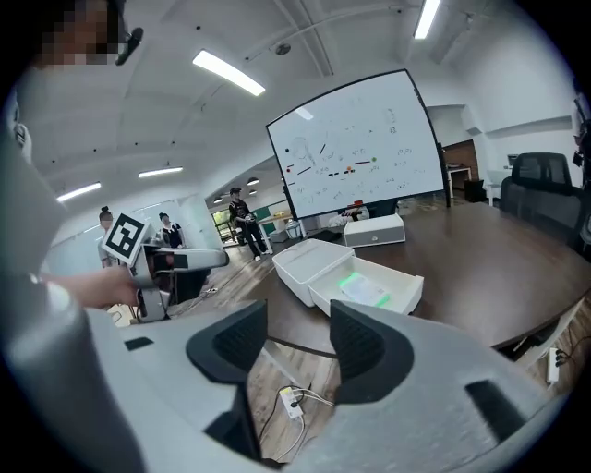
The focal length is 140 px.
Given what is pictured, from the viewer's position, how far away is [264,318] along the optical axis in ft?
0.298

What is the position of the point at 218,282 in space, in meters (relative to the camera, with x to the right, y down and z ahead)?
(-1.611, 1.020, 2.557)

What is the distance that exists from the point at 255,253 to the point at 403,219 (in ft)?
10.189

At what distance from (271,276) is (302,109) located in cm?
110.3

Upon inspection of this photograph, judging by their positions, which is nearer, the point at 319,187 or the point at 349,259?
the point at 349,259

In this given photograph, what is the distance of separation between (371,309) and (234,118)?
15.776ft

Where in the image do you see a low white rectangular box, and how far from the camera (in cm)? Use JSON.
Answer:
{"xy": [374, 231], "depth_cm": 53.1}

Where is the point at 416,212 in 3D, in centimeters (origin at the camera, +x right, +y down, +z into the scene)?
(76.0, -12.5, 71.5)

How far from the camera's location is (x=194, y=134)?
2.923m

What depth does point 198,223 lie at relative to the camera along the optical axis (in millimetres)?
4684

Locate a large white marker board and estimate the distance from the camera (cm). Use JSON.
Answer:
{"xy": [355, 152], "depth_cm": 80.1}

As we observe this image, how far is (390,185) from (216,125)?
459.6cm

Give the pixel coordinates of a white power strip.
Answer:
(288,400)

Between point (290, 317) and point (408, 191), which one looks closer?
point (290, 317)

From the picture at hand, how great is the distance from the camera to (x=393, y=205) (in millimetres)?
930

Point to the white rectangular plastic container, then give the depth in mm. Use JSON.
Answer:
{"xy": [295, 264], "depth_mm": 453}

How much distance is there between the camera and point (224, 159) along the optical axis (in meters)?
3.752

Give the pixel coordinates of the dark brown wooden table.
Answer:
(488, 268)

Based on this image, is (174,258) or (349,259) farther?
(349,259)

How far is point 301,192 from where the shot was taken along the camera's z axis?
1.029 meters

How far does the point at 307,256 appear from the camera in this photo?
48.2 cm

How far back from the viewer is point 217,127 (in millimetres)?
3186
